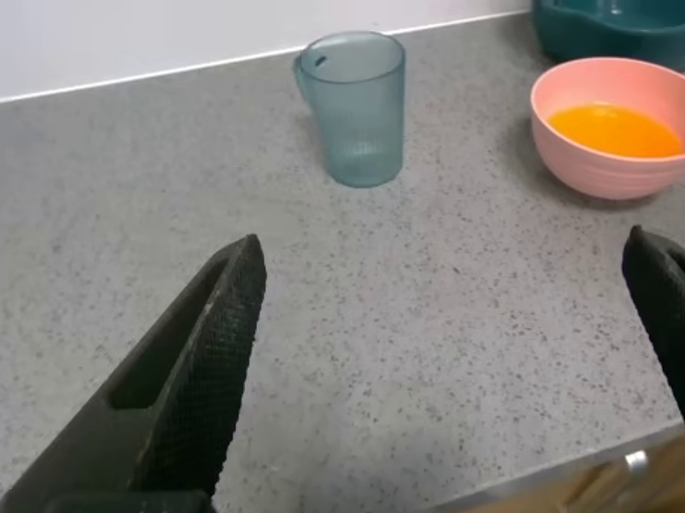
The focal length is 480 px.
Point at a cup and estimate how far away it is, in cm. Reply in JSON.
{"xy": [351, 109], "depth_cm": 36.8}
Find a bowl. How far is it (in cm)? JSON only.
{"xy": [614, 161], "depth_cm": 34.5}
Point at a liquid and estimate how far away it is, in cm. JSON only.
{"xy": [620, 127], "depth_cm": 44.0}
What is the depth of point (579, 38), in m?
0.483
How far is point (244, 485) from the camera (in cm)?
28.0
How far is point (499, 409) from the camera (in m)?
0.304
